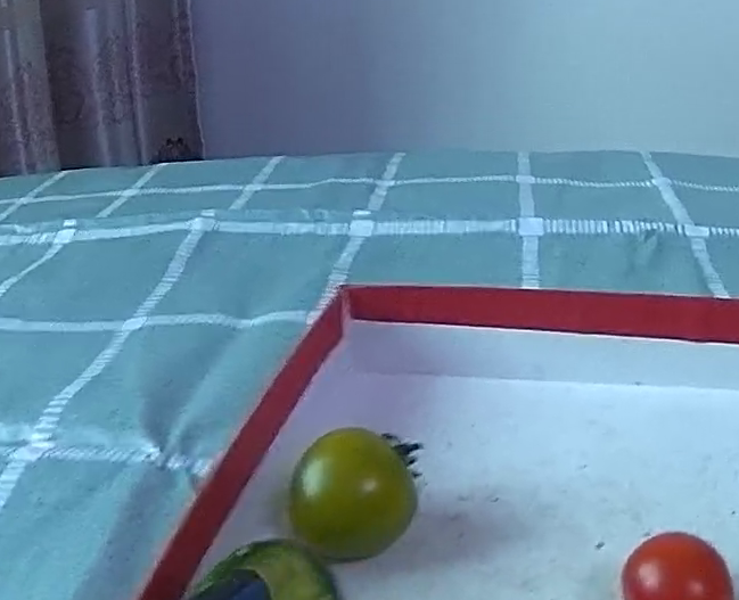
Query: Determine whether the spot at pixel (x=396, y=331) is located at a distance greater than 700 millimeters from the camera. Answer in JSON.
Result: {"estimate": false}
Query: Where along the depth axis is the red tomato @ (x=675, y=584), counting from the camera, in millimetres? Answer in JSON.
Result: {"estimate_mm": 178}
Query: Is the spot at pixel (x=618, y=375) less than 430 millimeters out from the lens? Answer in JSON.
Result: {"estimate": true}
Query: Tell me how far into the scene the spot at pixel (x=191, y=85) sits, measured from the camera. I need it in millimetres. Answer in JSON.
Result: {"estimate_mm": 1294}
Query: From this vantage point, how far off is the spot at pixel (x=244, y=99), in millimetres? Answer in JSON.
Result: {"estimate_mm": 1279}
